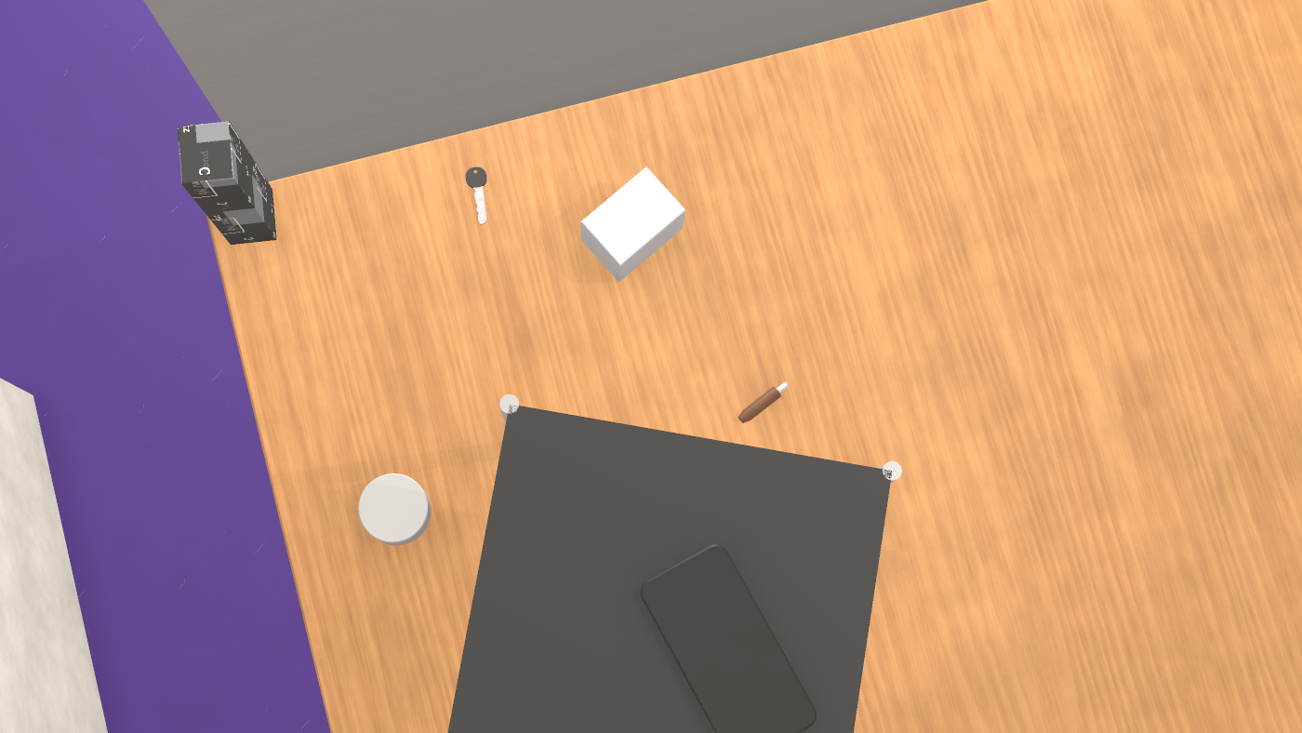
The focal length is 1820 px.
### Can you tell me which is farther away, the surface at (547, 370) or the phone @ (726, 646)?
The surface at (547, 370).

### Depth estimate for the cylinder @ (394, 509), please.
Approx. 5.0 feet.

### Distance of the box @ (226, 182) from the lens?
Approx. 4.6 feet.

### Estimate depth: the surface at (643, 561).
Approx. 4.3 feet.

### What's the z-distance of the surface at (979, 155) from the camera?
Approx. 5.3 feet.

